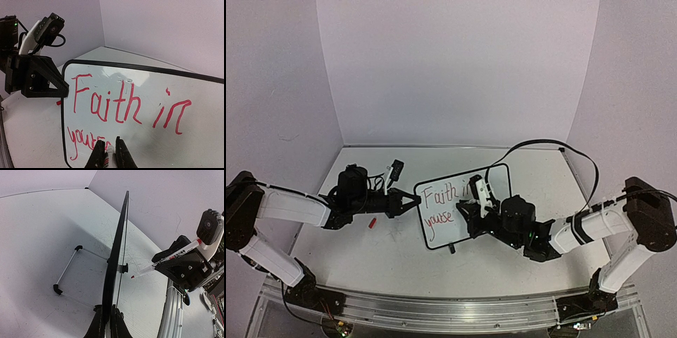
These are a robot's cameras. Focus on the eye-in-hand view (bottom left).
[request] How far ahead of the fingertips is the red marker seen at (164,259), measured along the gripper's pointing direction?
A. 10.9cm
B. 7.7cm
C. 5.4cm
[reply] B
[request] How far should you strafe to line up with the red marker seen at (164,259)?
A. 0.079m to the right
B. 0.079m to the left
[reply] A
